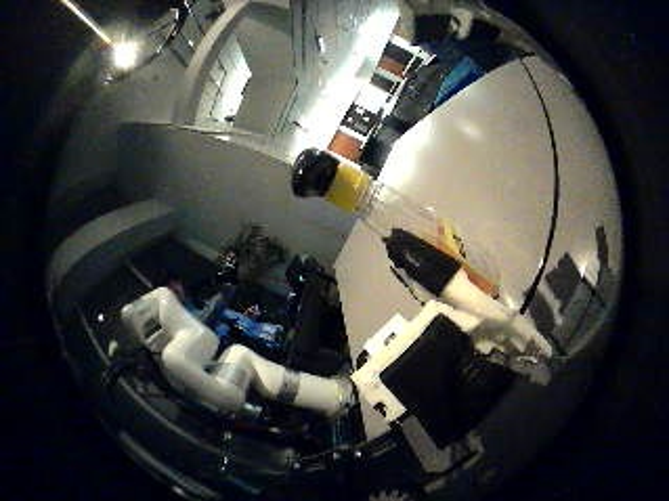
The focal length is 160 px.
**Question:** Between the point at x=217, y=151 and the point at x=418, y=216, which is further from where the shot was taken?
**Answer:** the point at x=217, y=151

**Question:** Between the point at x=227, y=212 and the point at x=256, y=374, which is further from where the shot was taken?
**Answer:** the point at x=227, y=212

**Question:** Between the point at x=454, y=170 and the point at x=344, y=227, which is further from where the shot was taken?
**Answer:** the point at x=344, y=227

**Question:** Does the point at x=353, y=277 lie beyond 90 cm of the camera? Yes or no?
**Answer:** no

